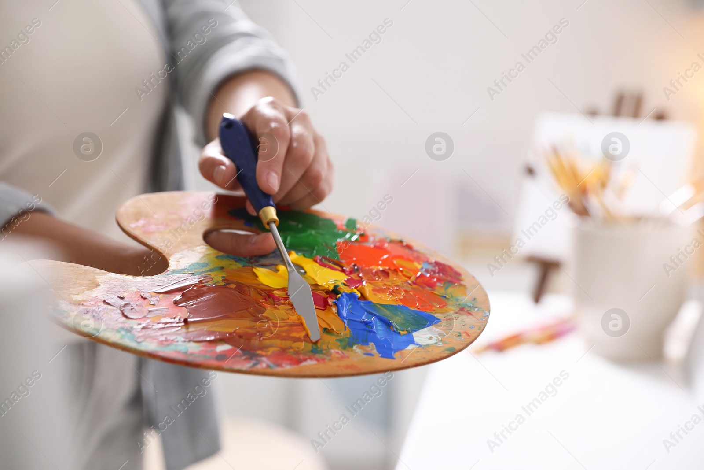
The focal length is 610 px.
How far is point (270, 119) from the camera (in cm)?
54.8
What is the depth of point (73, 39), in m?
0.64
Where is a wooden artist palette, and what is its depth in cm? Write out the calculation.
Pixel: (255, 304)
Endpoints: (37, 265), (487, 308)
Size in pixels = sqrt((487 - 37)^2 + (308 - 265)^2) = 452 px
Actual size: about 33.0 cm
Depth = focal length * actual size / size in pixels = 610 * 33.0 / 452 = 44.5 cm
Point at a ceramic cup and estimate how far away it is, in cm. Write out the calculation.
Pixel: (631, 284)
Endpoints: (608, 357), (649, 220)
Size in pixels = sqrt((649 - 608)^2 + (357 - 220)^2) = 143 px
Actual size: about 18.2 cm
Depth = focal length * actual size / size in pixels = 610 * 18.2 / 143 = 77.6 cm
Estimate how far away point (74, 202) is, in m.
0.66
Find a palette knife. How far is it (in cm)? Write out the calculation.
Pixel: (265, 210)
Endpoints: (225, 112), (318, 339)
Size in pixels = sqrt((318 - 225)^2 + (339 - 112)^2) = 245 px
Actual size: about 21.2 cm
Depth = focal length * actual size / size in pixels = 610 * 21.2 / 245 = 52.8 cm
